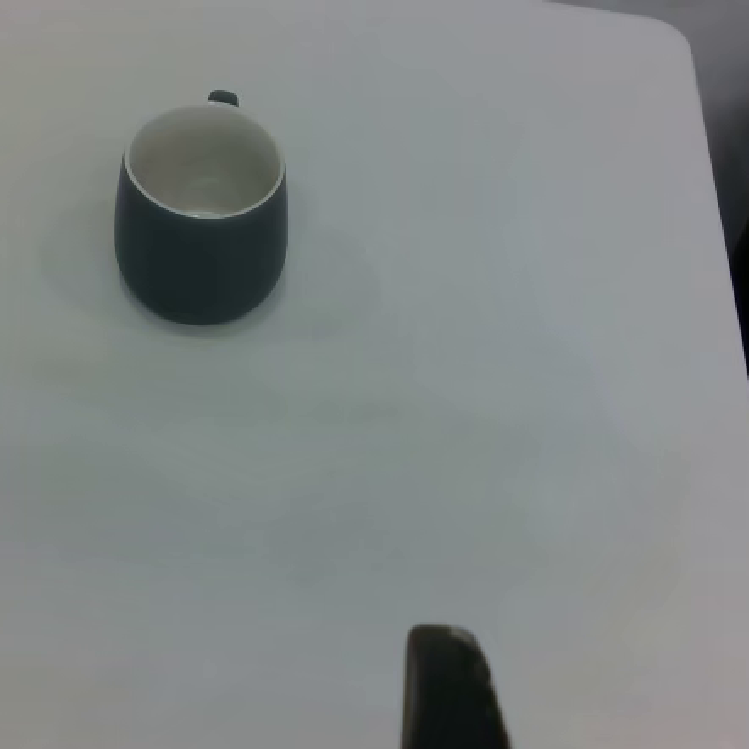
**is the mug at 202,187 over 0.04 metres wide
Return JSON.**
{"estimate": true}

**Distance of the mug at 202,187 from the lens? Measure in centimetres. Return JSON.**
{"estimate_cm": 58.2}

